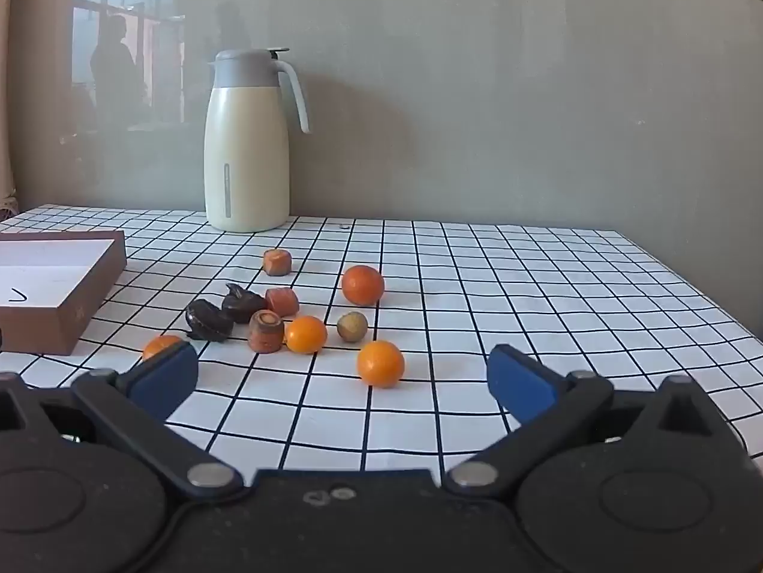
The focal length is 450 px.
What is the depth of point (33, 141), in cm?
79.2
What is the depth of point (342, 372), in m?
0.340
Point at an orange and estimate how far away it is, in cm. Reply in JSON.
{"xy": [380, 360], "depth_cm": 31.3}
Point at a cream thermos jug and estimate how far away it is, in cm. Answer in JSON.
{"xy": [246, 130], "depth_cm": 62.1}
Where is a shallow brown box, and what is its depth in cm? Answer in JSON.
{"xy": [43, 284], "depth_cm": 44.5}
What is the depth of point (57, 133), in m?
0.783
